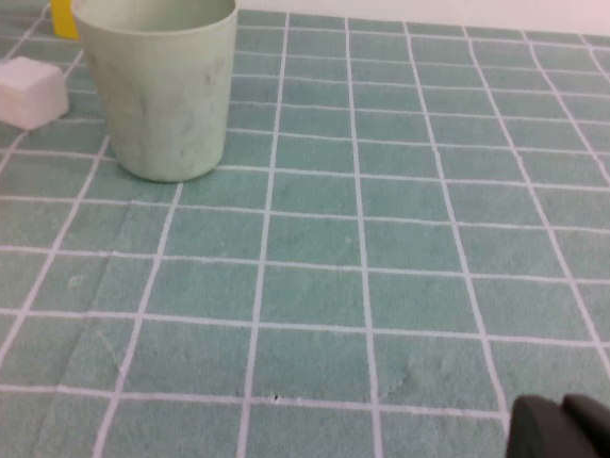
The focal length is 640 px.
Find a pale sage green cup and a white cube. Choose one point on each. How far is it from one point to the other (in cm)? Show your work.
Pale sage green cup: at (160, 85), depth ≈ 30.7 cm
White cube: at (23, 91), depth ≈ 37.3 cm
Offset across the image ≈ 9.3 cm
Depth offset = 37.3 - 30.7 = 6.6 cm
Straight-line distance = √(offset across the image² + depth offset²) = √(9.3² + 6.6²) = 11.4 cm
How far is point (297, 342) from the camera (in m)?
0.272
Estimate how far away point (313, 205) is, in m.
0.349
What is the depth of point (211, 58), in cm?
30.9
